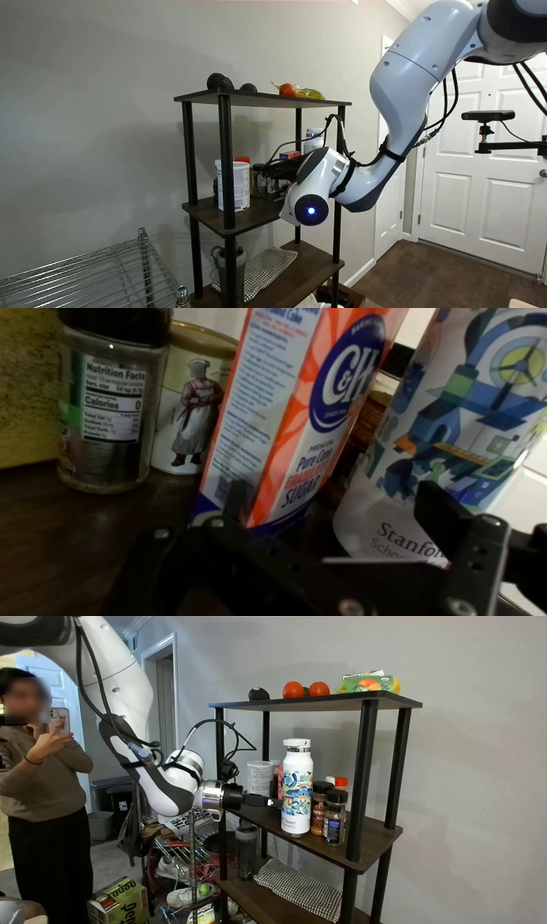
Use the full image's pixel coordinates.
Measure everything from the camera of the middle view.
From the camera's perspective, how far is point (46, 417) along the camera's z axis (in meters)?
0.19

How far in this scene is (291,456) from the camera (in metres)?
0.16

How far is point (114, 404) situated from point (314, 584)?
0.15 m

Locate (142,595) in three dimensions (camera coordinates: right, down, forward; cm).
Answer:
(-3.4, 3.4, 8.1)

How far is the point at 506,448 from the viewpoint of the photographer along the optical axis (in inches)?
5.77

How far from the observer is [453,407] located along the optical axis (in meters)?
0.15

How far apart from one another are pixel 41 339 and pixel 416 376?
20.1 centimetres

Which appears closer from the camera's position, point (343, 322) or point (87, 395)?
point (343, 322)

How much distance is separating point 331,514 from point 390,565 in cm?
16.7

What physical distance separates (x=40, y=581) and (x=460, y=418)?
0.675ft

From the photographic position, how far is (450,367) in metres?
0.15

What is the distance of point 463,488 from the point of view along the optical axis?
15.7cm

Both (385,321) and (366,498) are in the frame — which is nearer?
(385,321)

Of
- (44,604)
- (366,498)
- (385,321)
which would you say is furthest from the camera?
(366,498)

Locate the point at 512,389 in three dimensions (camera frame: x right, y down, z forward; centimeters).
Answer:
(10.3, -3.2, 13.6)

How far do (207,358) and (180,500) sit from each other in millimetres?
98

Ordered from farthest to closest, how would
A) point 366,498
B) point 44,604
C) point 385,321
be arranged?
point 366,498 → point 385,321 → point 44,604

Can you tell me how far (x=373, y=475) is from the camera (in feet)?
0.60

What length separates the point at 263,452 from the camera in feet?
0.49

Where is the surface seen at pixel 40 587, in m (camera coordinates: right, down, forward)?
(-0.104, 0.055, 0.138)

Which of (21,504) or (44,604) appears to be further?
(21,504)

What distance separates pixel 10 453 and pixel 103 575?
0.10 metres

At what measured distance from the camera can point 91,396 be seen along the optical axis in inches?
6.59
